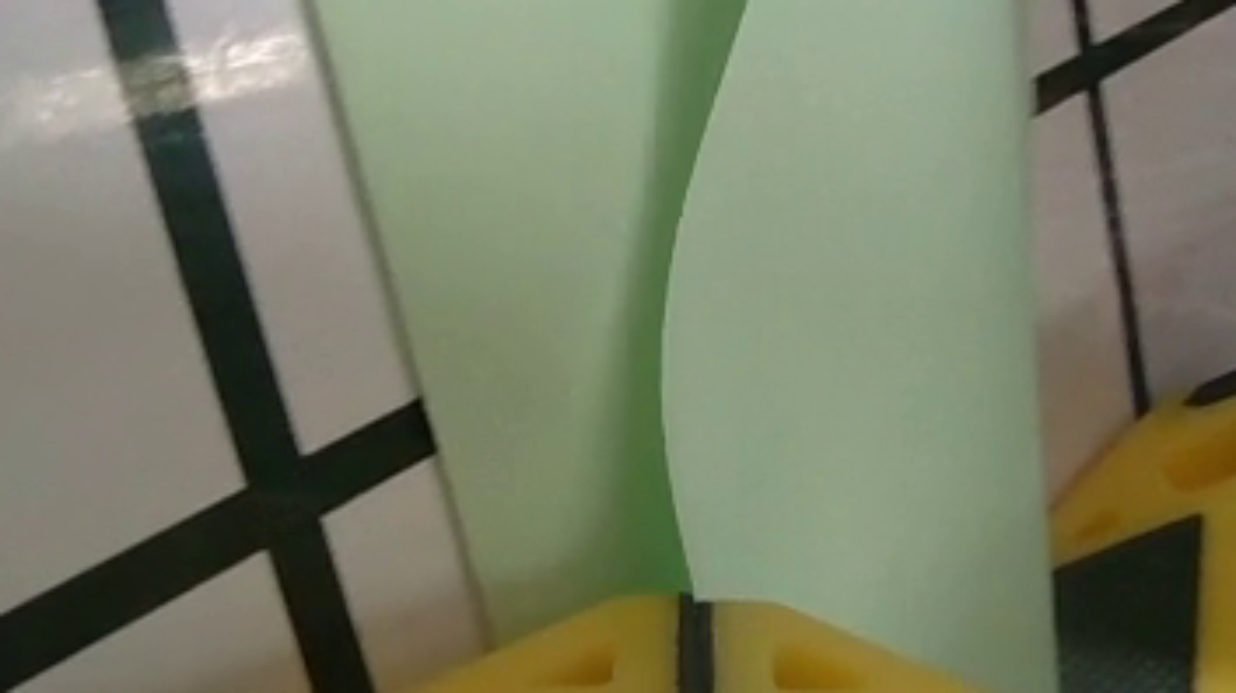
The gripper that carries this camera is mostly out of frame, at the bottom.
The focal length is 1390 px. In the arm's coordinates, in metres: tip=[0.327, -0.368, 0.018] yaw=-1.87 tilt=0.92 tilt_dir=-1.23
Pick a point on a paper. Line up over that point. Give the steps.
Paper: at (856, 127)
Where the gripper would land: (607, 645)
Offset right in the image ≈ 0.017 m
Offset up in the image ≈ 0.038 m
Image right, in the arm's axes = (cos(yaw), sin(yaw)) = (cos(-1.87), sin(-1.87)) = (-0.295, -0.956)
Image up, in the arm's axes = (-sin(yaw), cos(yaw)) = (0.956, -0.295)
Move = offset right × image right + offset up × image up = 0.017 × (-0.295, -0.956) + 0.038 × (0.956, -0.295) = (0.031, -0.027) m
Goal = tip + move = (0.327, -0.368) + (0.031, -0.027) = (0.358, -0.395) m
Distance to move = √(0.031² + (-0.027)²) = 0.041 m
Lined up already (within 0.02 m)? 0.041 ≥ 0.02, so no
